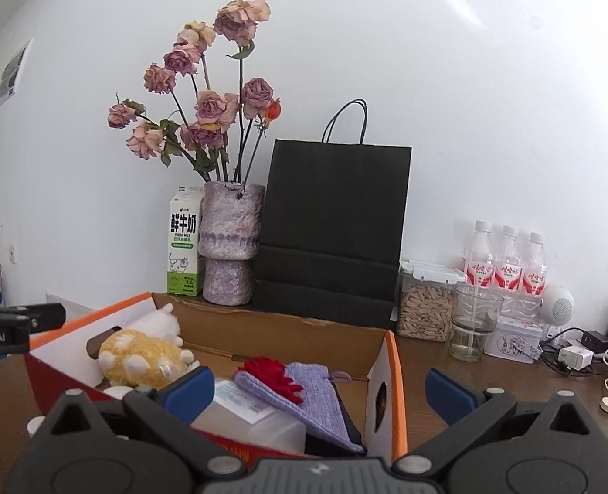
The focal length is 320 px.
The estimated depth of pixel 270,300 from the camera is 58.4 centimeters.
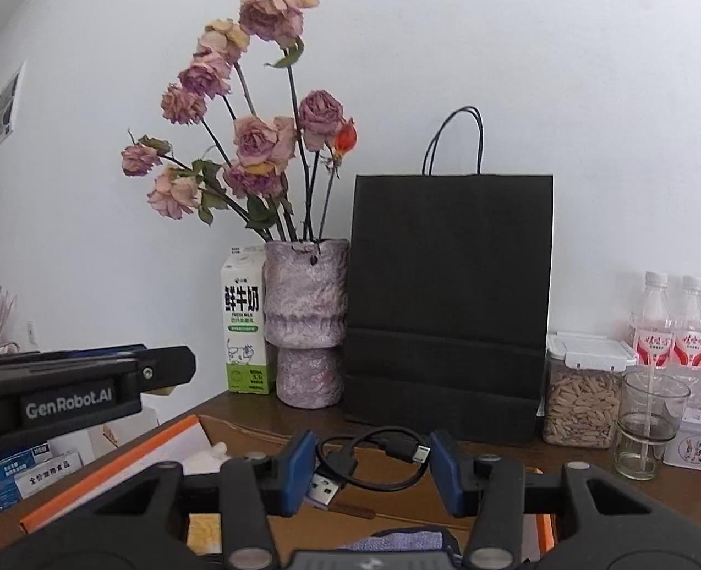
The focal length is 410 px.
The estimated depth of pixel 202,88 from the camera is 42.9 centimeters.
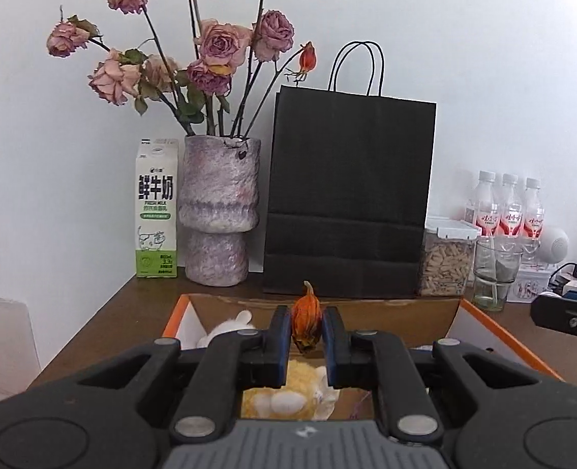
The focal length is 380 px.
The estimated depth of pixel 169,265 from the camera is 61.9 centimeters.
